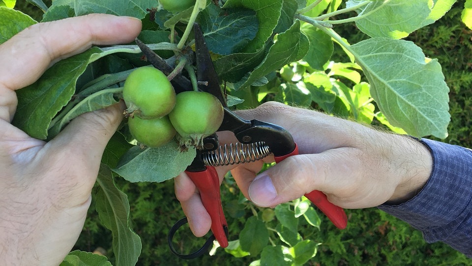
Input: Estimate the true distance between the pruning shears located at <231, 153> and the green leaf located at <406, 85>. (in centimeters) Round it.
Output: 13 centimeters.
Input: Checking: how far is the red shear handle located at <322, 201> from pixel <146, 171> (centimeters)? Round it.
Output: 16 centimeters.
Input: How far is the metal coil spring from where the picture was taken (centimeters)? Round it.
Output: 45 centimeters.
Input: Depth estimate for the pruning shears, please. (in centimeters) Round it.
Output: 45 centimeters.
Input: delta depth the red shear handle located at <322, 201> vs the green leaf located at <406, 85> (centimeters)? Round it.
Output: 12 centimeters.
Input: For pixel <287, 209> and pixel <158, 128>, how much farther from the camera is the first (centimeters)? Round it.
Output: 29 centimeters.
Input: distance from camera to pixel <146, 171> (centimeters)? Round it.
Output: 40 centimeters.
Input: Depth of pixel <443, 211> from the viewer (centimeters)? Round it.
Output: 56 centimeters.
